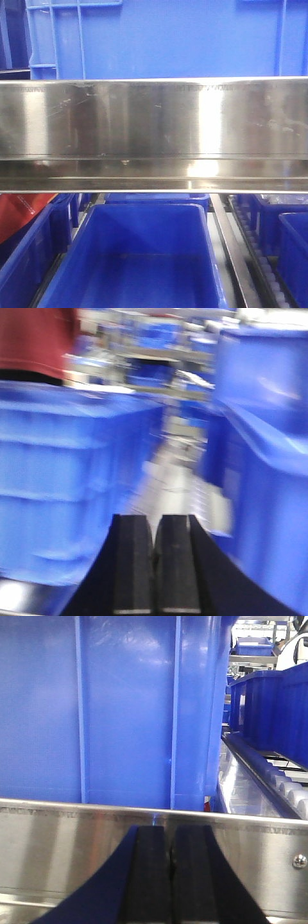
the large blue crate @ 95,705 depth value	9.0 inches
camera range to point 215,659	8.7 inches
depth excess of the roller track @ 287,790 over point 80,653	5.6 inches
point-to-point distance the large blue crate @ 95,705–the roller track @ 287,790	9.6 inches
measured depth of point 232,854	9.0 inches
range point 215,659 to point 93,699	3.6 inches
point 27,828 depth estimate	9.2 inches
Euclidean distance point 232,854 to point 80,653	6.9 inches
